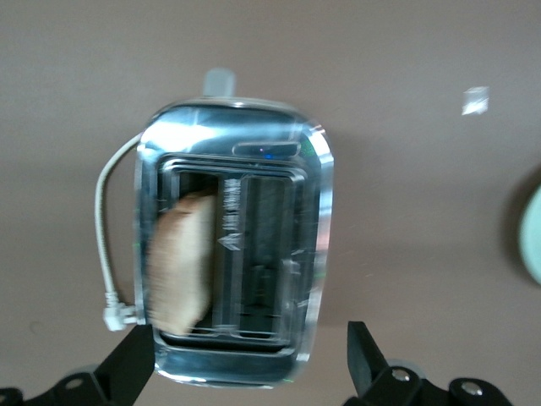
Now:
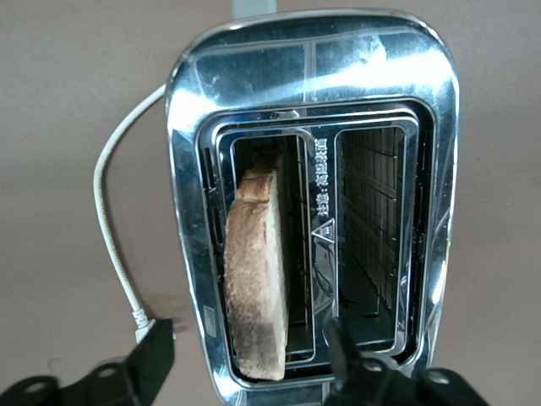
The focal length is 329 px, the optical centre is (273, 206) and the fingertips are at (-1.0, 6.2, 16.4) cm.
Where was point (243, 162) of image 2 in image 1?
[189, 188]
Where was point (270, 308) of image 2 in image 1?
[175, 279]
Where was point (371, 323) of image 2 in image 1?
[266, 321]
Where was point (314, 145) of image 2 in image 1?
[231, 183]
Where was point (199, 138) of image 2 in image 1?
[158, 166]
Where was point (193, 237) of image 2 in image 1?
[143, 229]
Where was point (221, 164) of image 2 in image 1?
[170, 185]
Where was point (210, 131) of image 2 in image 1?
[166, 163]
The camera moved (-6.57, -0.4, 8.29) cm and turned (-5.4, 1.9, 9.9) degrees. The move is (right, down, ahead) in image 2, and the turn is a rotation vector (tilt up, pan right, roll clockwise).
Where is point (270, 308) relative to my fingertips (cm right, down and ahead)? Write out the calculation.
Same point in image 1: (175, 279)
Lens distortion: small
With the camera's turn undone = (175, 279) rotated by (5.4, -1.9, -9.9) degrees = (176, 264)
Parallax in x = 176 - 270 = -94 px
Pixels from centre = 176 - 273 = -97 px
Depth = (focal length × move right - pixels from centre × move ahead) / parallax = (329 × (-6.57) - (-97) × 8.29) / (-94) = (-2161.53 - (-804.13)) / (-94) = -1357.4 / (-94) = 14.4 cm
Right of the camera = (x - centre x) × depth / focal length = (270 - 273) × 14.4 / 329 = -0.1 cm
Down from the camera = (y - centre y) × depth / focal length = (308 - 206) × 14.4 / 329 = 4.5 cm
From the fingertips = (right, down, depth) - fingertips = (-0.1, 4.5, 14.4) - (-1.0, 6.2, 16.4) = (0.9, -1.7, -2.0) cm
Would closing now pinch that exact spot? no
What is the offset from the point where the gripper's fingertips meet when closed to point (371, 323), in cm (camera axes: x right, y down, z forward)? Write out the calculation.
Same point in image 1: (266, 321)
Lens distortion: small
With the camera's turn undone = (266, 321) rotated by (5.4, -1.9, -9.9) degrees = (272, 288)
Parallax in x = 272 - 371 = -99 px
Pixels from centre = 272 - 273 = -1 px
Depth = (focal length × move right - pixels from centre × move ahead) / parallax = (329 × (-6.57) - (-1) × 8.29) / (-99) = (-2161.53 - (-8.29)) / (-99) = -2153.24 / (-99) = 21.7 cm
Right of the camera = (x - centre x) × depth / focal length = (371 - 273) × 21.7 / 329 = 6.5 cm
Down from the camera = (y - centre y) × depth / focal length = (323 - 206) × 21.7 / 329 = 7.7 cm
From the fingertips = (right, down, depth) - fingertips = (6.5, 7.7, 21.7) - (-1.0, 6.2, 16.4) = (7.5, 1.5, 5.3) cm
Would closing now pinch that exact spot? no
